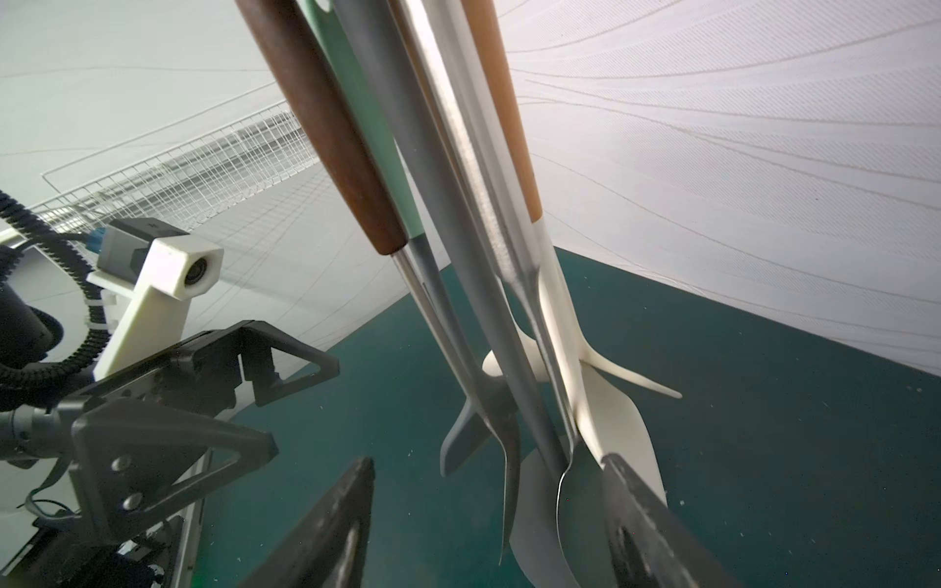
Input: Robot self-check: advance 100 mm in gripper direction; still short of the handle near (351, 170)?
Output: Nope.
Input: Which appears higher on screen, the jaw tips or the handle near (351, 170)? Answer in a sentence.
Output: In the photo, the handle near (351, 170) appears higher than the jaw tips.
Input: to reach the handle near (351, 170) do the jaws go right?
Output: Nope.
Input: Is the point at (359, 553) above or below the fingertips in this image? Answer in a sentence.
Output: In the image, the point at (359, 553) is below the fingertips.
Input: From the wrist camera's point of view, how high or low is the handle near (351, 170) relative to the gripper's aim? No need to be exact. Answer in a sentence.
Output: Offset is 66 mm up.
